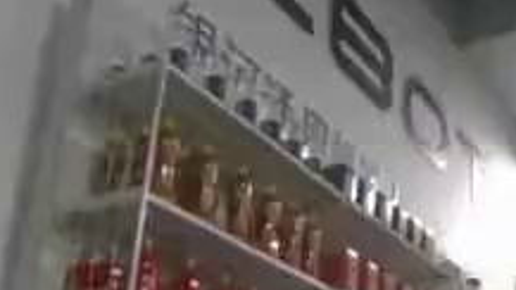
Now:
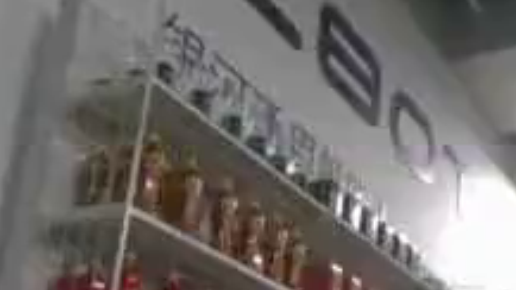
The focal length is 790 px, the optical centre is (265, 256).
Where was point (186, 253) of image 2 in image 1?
[203, 238]
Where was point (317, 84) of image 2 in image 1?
[329, 68]
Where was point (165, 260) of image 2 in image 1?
[182, 246]
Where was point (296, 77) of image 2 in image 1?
[308, 61]
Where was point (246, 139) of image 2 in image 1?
[260, 124]
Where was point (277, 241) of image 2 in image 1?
[293, 226]
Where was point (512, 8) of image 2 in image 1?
out of view
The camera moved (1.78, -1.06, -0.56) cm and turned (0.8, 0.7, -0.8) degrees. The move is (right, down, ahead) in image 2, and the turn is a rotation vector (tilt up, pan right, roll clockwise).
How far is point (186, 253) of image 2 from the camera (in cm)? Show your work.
In image 1: (203, 238)
Lens distortion: small
Without the rotation = (203, 238) rotated by (-0.8, -0.7, 0.8) degrees = (193, 248)
Parallax in x = 193 - 186 = 7 px, too small to triangulate
Estimated depth ≈ 195.5 cm
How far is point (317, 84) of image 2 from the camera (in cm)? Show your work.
In image 1: (329, 68)
Lens distortion: small
Without the rotation = (329, 68) rotated by (-0.8, -0.7, 0.8) degrees = (322, 81)
Parallax in x = 322 - 317 = 5 px, too small to triangulate
Estimated depth ≈ 332.4 cm
